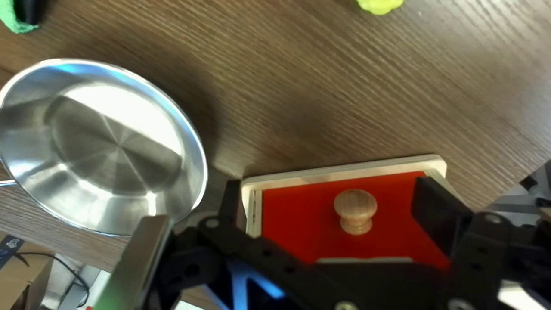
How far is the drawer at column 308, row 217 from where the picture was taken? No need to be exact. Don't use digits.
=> Twenty centimetres.
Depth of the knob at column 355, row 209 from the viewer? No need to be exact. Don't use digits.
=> Nineteen centimetres.
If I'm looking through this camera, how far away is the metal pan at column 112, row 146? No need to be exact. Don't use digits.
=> Twenty-three centimetres.
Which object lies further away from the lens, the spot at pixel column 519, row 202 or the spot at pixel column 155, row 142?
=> The spot at pixel column 519, row 202.
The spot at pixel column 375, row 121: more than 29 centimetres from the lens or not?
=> No.
